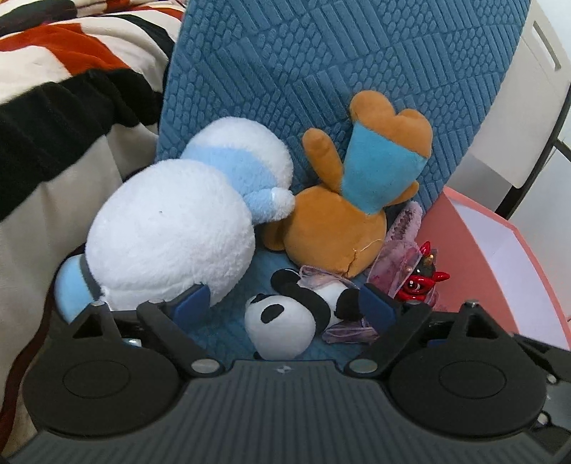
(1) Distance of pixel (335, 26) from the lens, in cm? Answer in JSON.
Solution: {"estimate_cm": 20.5}
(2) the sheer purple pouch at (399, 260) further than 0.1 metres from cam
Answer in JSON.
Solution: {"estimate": true}
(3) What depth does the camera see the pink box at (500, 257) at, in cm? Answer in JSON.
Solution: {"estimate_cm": 43.9}
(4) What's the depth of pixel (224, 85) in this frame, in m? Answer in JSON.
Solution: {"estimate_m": 0.244}
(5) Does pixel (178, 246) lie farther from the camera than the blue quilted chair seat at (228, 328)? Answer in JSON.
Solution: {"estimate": false}
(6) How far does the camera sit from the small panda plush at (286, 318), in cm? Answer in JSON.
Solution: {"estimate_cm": 20.2}
